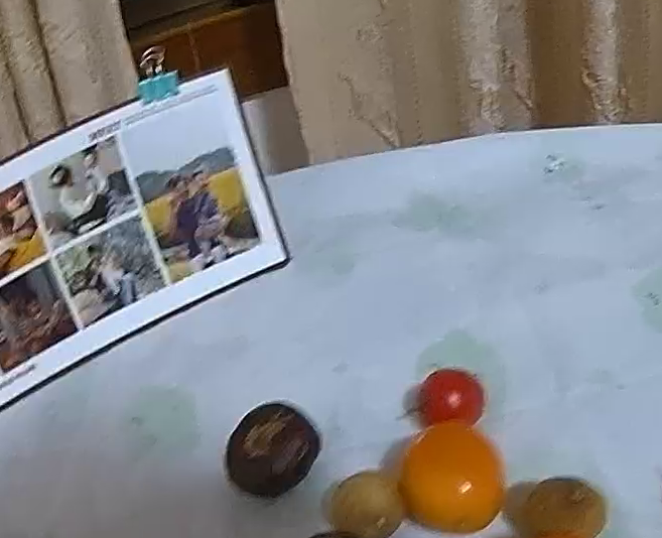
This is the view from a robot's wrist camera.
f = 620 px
Query: Estimate the camera's range to point (x=450, y=99). Use a full sentence.
Result: The camera's distance to point (x=450, y=99) comes out to 66.5 centimetres.
Query: Estimate the camera's range to point (x=172, y=247). Use a full sentence.
Result: The camera's distance to point (x=172, y=247) comes out to 40.0 centimetres.
Query: Estimate the camera's range to point (x=388, y=351). Use a full sentence.
Result: The camera's distance to point (x=388, y=351) comes out to 30.7 centimetres.
Query: Estimate the camera's range to point (x=388, y=44). Use a full sentence.
Result: The camera's distance to point (x=388, y=44) comes out to 68.4 centimetres.
Query: Estimate the camera's range to point (x=414, y=312). Use a full sentence.
Result: The camera's distance to point (x=414, y=312) comes out to 33.2 centimetres.
Query: Estimate the camera's range to point (x=629, y=99). Use a full sentence.
Result: The camera's distance to point (x=629, y=99) comes out to 74.1 centimetres.
Query: Camera distance of point (x=254, y=515)? Use a full sentence.
Result: The photo places point (x=254, y=515) at a depth of 23.4 centimetres.
